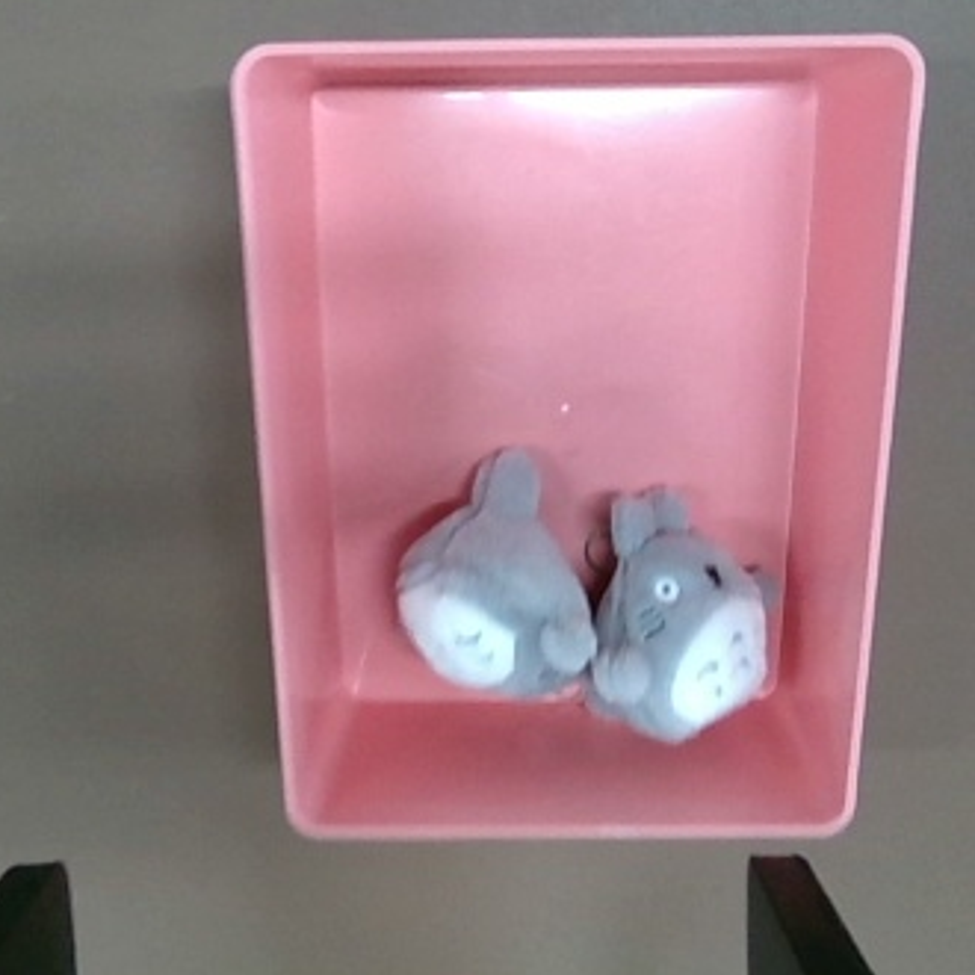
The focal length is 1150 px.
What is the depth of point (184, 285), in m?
0.52
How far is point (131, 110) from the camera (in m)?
0.50
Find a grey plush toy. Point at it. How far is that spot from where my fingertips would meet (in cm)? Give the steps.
Where the fingertips would meet: pixel (410, 878), depth ≈ 16.4 cm
Grey plush toy: pixel (494, 613), depth ≈ 48.3 cm
Forward = object depth - fingertip depth = 48.3 - 16.4 = 31.9 cm
Right of the fingertips ≈ 1.5 cm
Down from the fingertips ≈ 0.4 cm
Distance = sqrt(forward^2 + right^2 + down^2) = sqrt(31.9^2 + 1.5^2 + 0.4^2) = 31.9 cm
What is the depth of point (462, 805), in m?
0.51
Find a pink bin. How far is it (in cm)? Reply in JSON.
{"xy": [613, 258], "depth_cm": 51.1}
